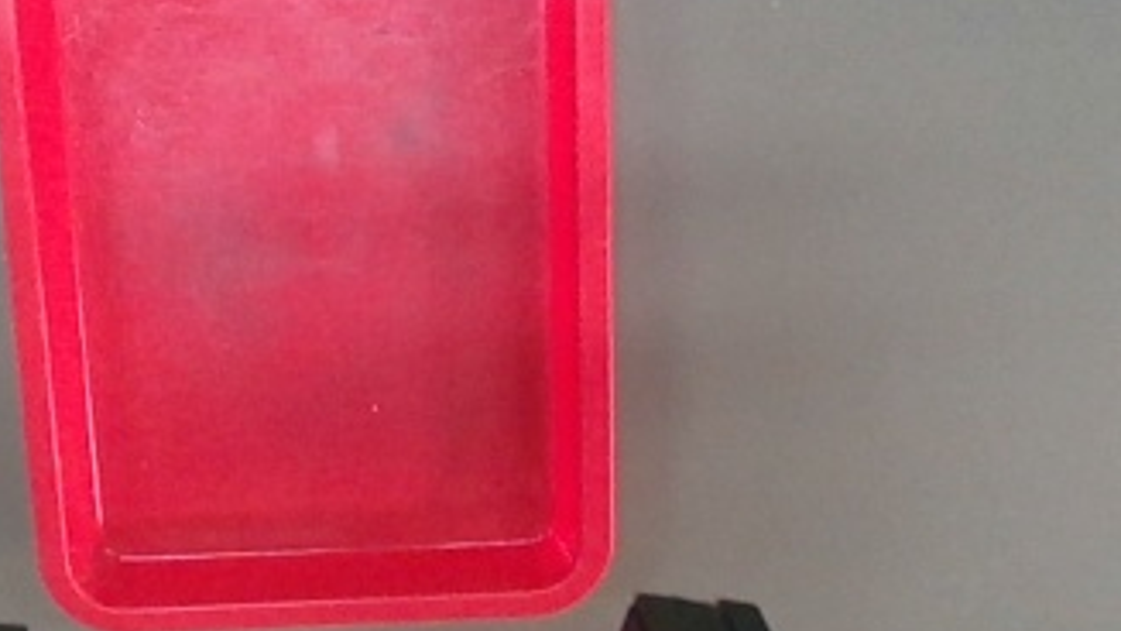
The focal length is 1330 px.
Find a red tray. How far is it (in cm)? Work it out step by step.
Position in the image: (306, 121)
Edge pixels: (11, 270), (607, 246)
Span in the image = √((607 - 11)² + (270 - 246)²) = 596 px
Actual span ≈ 26.3 cm
Depth = focal length · actual span / span in the image = 1330 · 26.3 / 596 = 58.7 cm
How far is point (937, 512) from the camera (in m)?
0.643
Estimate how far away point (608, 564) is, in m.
0.612
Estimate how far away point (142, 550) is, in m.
0.636
